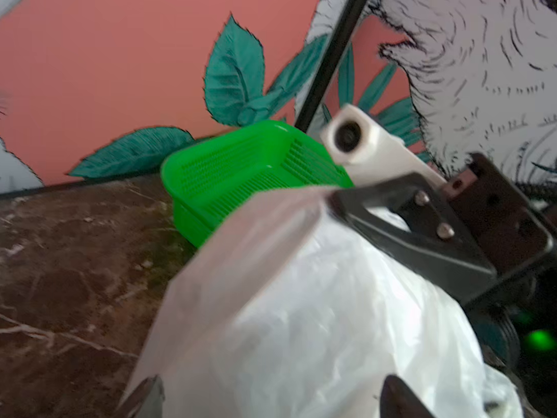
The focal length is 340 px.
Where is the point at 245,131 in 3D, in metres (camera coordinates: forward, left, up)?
(0.661, 0.065, 0.142)

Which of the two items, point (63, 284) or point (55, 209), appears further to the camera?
point (55, 209)

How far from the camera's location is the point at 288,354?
123mm

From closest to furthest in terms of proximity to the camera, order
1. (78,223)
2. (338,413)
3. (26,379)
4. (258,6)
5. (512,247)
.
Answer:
1. (338,413)
2. (512,247)
3. (26,379)
4. (78,223)
5. (258,6)

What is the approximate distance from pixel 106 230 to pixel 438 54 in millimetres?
661

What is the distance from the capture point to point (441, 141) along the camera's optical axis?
69.3cm

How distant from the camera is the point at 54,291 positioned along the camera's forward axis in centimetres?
40.3

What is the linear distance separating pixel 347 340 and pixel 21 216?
0.499 metres

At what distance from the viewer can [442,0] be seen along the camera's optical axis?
640 mm

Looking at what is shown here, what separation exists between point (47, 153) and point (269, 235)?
1.656 ft

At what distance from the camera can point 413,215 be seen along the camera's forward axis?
0.601ft

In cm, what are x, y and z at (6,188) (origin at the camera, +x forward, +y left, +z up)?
(49.5, 40.6, 2.9)

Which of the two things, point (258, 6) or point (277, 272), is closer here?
point (277, 272)

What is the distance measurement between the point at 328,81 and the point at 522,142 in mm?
415

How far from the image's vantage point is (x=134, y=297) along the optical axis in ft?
1.434

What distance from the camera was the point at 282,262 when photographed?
5.50 inches

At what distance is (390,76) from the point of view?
0.735 metres

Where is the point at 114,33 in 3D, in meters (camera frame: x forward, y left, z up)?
(0.469, 0.232, 0.234)

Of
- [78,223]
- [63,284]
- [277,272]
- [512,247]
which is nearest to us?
[277,272]

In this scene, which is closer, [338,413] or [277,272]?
[338,413]

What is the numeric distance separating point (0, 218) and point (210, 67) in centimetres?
39.2

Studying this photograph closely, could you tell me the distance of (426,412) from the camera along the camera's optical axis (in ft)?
0.251

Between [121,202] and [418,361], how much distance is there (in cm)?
51.2
